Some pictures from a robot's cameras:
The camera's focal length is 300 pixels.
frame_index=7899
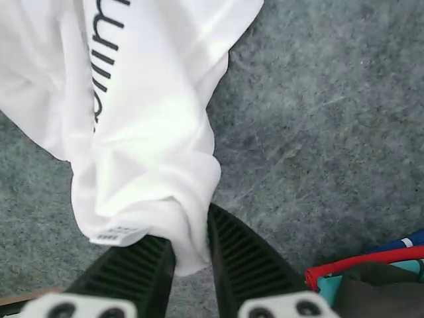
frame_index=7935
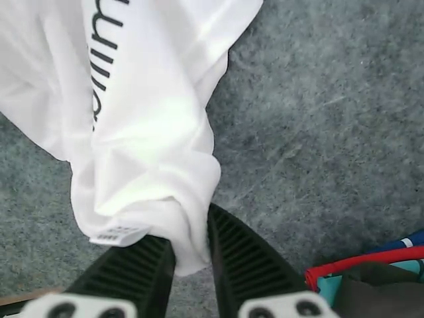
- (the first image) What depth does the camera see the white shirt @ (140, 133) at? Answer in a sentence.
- The depth is 13.4 cm.
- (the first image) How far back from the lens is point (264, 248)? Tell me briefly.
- Estimated at 9.5 cm.
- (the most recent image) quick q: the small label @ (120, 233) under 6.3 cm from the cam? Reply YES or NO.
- NO
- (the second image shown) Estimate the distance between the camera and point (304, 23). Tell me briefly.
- 17.1 cm or so.
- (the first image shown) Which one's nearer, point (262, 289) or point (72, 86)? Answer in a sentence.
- Point (262, 289) is closer.
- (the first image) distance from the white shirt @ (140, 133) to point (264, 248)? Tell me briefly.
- ~7.3 cm
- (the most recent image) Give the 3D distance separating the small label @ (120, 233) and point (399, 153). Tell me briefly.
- Around 18.8 cm.
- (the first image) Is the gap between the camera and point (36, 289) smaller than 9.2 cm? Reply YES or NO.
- NO
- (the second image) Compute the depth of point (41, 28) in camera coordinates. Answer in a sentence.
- I'd say 14.4 cm.
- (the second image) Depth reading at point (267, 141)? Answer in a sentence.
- Its depth is about 19.4 cm.
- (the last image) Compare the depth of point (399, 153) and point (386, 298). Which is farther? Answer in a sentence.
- Point (399, 153) is the farther one.
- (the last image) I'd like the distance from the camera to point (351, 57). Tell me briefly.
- Estimated at 17.9 cm.
